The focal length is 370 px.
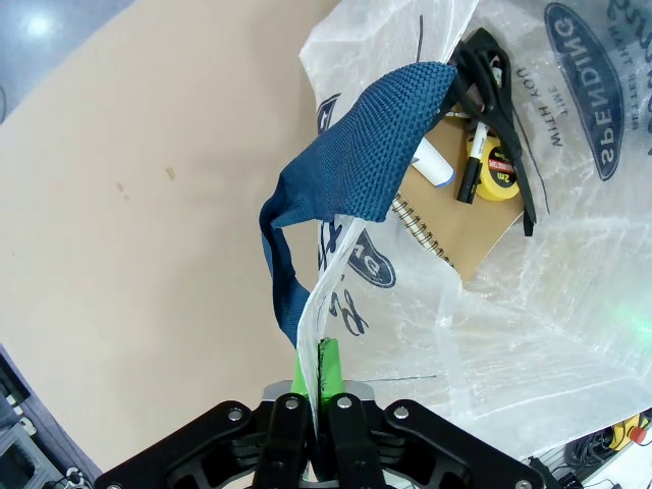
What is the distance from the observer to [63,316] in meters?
0.363

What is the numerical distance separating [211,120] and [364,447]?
32.0cm

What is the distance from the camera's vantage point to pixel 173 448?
3.16 inches

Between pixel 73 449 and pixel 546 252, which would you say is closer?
pixel 546 252

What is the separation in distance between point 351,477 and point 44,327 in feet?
1.544

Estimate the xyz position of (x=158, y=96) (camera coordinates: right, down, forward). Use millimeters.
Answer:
(-165, -151, 317)

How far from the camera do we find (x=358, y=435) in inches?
3.37

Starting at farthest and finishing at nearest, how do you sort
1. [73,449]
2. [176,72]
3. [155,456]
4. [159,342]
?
[73,449] → [159,342] → [176,72] → [155,456]

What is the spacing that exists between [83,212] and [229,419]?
35.2 cm

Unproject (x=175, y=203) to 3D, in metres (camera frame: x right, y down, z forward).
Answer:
(-0.147, -0.046, 0.340)

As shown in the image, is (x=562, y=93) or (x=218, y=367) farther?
(x=218, y=367)

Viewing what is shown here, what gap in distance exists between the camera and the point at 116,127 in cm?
32.2

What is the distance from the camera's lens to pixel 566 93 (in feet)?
0.761

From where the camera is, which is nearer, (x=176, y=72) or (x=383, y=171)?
(x=383, y=171)

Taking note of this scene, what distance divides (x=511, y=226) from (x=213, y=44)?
0.341m

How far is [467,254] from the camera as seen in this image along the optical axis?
31.6cm

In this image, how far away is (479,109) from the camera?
275 millimetres

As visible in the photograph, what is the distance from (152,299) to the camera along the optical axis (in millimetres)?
360

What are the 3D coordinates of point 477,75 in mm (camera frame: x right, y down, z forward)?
(124, -142, 262)

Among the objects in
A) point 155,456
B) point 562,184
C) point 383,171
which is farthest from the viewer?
point 562,184

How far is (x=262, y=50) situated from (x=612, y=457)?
1.072 metres

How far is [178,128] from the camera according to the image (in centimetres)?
32.5

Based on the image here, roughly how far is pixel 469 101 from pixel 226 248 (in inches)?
10.15
